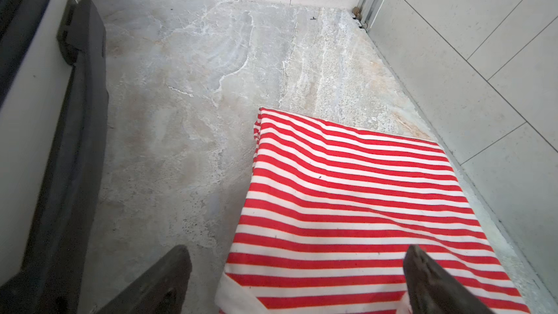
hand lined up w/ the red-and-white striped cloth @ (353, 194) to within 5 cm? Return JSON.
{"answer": false}

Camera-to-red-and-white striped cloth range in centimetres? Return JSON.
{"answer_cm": 18.6}

